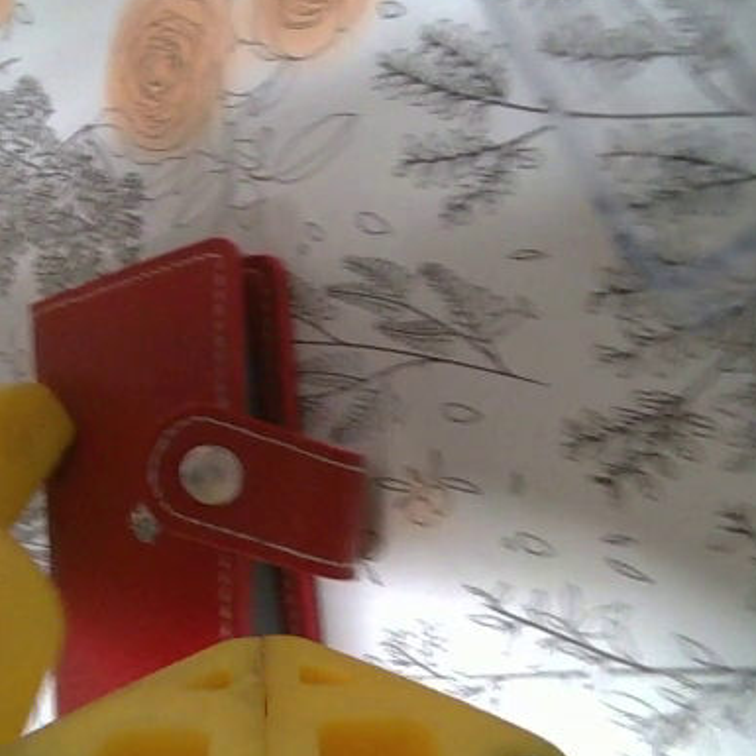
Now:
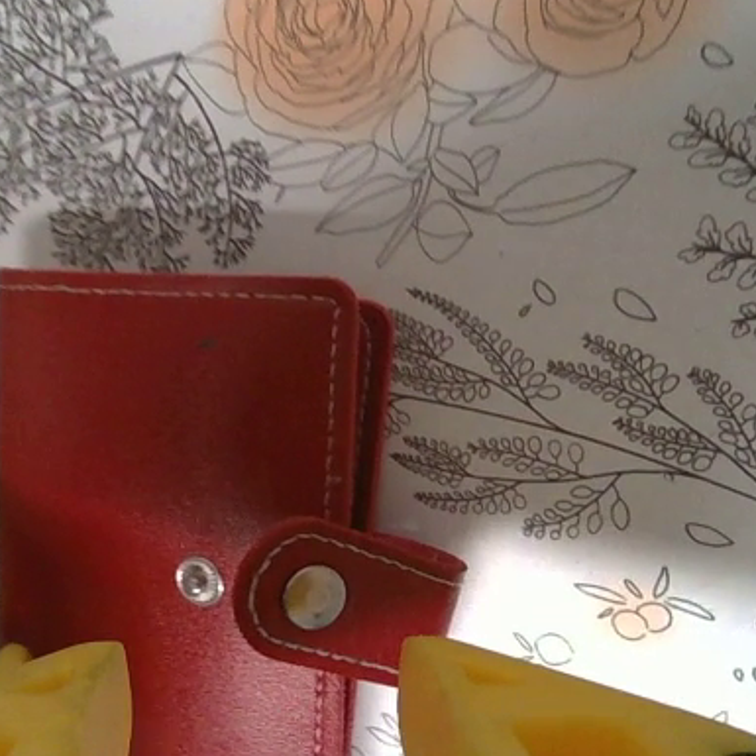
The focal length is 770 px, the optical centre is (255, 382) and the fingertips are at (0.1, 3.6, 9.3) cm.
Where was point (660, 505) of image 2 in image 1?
[421, 393]
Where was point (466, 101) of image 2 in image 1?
[246, 100]
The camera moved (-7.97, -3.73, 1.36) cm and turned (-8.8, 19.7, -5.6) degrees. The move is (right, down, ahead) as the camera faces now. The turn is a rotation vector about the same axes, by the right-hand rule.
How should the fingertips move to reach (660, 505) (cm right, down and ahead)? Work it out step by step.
Same point in image 1: (421, 393)
Lens distortion: small
Without the rotation = (421, 393) rotated by (8.8, -19.7, 5.6) degrees = (157, 277)
Parallax in x = 157 - 660 = -503 px
Pixels from centre = 157 - 255 = -98 px
Depth = (focal length × move right - pixels from centre × move ahead) / parallax = (770 × (-7.97) - (-98) × 1.36) / (-503) = (-6136.9 - (-133.28)) / (-503) = -6003.62 / (-503) = 11.9 cm
Right of the camera = (x - centre x) × depth / focal length = (660 - 255) × 11.9 / 770 = 6.3 cm
Down from the camera = (y - centre y) × depth / focal length = (505 - 382) × 11.9 / 770 = 1.9 cm
From the fingertips = (right, down, depth) - fingertips = (6.3, 1.9, 11.9) - (0.1, 3.6, 9.3) = (6.2, -1.7, 2.6) cm
Between the fingers? no
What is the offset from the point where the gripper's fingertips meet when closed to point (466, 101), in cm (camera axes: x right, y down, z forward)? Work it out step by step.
Same point in image 1: (246, 100)
Lens distortion: small
Without the rotation = (246, 100) rotated by (8.8, -19.7, 5.6) degrees = (-3, -81)
Parallax in x = -3 - 466 = -469 px
Pixels from centre = -3 - 255 = -258 px
Depth = (focal length × move right - pixels from centre × move ahead) / parallax = (770 × (-7.97) - (-258) × 1.36) / (-469) = (-6136.9 - (-350.88)) / (-469) = -5786.02 / (-469) = 12.3 cm
Right of the camera = (x - centre x) × depth / focal length = (466 - 255) × 12.3 / 770 = 3.4 cm
Down from the camera = (y - centre y) × depth / focal length = (101 - 382) × 12.3 / 770 = -4.5 cm
From the fingertips = (right, down, depth) - fingertips = (3.4, -4.5, 12.3) - (0.1, 3.6, 9.3) = (3.3, -8.1, 3.0) cm
Between the fingers? no
